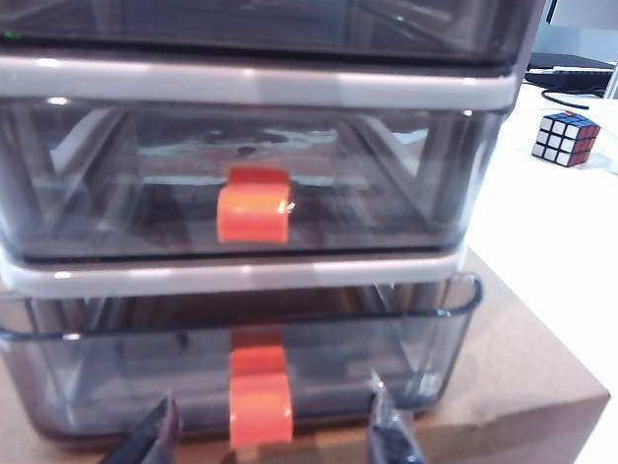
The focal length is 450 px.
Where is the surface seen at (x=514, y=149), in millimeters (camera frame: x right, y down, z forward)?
(335, -135, 728)

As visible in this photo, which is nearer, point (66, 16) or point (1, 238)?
point (66, 16)

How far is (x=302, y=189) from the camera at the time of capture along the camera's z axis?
119mm

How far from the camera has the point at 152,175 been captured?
0.110 metres

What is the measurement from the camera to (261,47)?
9.9 cm

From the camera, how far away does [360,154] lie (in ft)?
0.384

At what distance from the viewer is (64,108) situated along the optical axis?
0.099 metres

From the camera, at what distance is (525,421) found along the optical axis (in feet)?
0.524

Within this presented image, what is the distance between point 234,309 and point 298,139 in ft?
0.181

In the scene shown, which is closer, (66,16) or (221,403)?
(66,16)

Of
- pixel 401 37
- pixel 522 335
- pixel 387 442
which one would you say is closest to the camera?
pixel 387 442

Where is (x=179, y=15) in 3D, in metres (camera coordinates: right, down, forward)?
(-0.027, -0.044, 0.093)

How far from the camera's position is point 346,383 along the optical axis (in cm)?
14.4

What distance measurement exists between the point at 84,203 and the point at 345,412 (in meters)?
0.102

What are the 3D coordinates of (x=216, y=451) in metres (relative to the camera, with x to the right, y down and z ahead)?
(-0.029, 0.068, 0.139)

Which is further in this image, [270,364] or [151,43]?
[270,364]

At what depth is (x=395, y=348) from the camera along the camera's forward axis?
5.61 inches

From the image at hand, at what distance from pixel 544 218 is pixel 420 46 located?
46.9 centimetres

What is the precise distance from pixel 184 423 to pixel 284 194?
0.266 feet

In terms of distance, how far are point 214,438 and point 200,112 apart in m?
0.101

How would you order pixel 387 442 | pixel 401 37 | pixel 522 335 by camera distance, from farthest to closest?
pixel 522 335
pixel 401 37
pixel 387 442

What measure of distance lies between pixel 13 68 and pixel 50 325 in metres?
0.072

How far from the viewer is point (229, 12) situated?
94 mm
